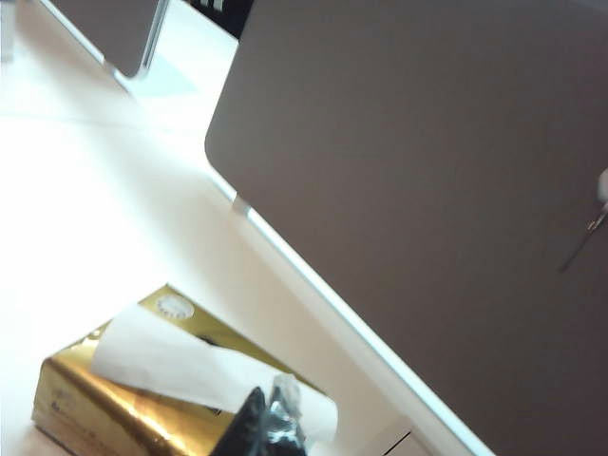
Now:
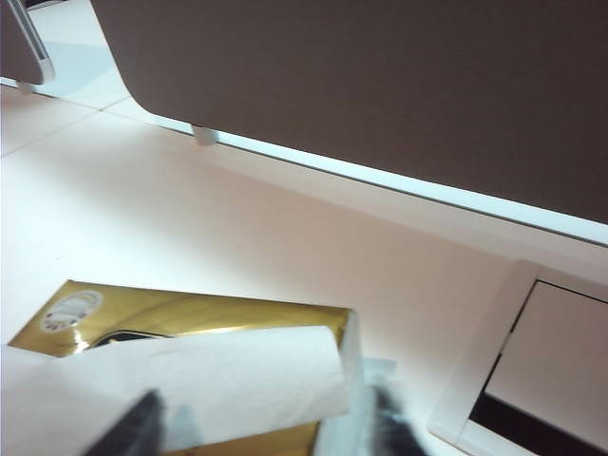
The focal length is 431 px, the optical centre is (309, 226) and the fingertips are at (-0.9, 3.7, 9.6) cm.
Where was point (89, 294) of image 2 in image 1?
[185, 302]
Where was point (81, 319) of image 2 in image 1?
[182, 317]
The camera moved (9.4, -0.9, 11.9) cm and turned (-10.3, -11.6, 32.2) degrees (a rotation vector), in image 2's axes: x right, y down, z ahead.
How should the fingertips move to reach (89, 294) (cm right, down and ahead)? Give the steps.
Match in image 1: (185, 302)
Lens distortion: small
With the camera's turn undone = (185, 302) rotated by (10.3, 11.6, -32.2) degrees = (308, 254)
Disparity in x = 308 - 89 = 219 px
Pixels from centre = 308 - 309 = -1 px
Depth = (focal length · move right - pixels from centre · move ahead) / disparity = (431 · 9.4 - (-1) · 11.9) / 219 = (4051.4 - (-11.9)) / 219 = 4063.3 / 219 = 18.6 cm
Right of the camera = (x - centre x) · depth / focal length = (89 - 309) · 18.6 / 431 = -9.5 cm
Down from the camera = (y - centre y) · depth / focal length = (294 - 226) · 18.6 / 431 = 2.9 cm
From the fingertips = (right, down, depth) - fingertips = (-9.5, 2.9, 18.6) - (-0.9, 3.7, 9.6) = (-8.6, -0.8, 9.0) cm
Between the fingers? no
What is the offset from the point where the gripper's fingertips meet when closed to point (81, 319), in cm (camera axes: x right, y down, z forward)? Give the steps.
Match in image 1: (182, 317)
Lens distortion: small
With the camera's turn undone = (182, 317) rotated by (10.3, 11.6, -32.2) degrees = (314, 268)
Disparity in x = 314 - 81 = 233 px
Pixels from centre = 314 - 309 = 5 px
Depth = (focal length · move right - pixels from centre · move ahead) / disparity = (431 · 9.4 - 5 · 11.9) / 233 = (4051.4 - 59.5) / 233 = 3991.9 / 233 = 17.1 cm
Right of the camera = (x - centre x) · depth / focal length = (81 - 309) · 17.1 / 431 = -9.0 cm
Down from the camera = (y - centre y) · depth / focal length = (319 - 226) · 17.1 / 431 = 3.7 cm
From the fingertips = (right, down, depth) - fingertips = (-9.0, 3.7, 17.1) - (-0.9, 3.7, 9.6) = (-8.1, 0.0, 7.5) cm
Between the fingers? no
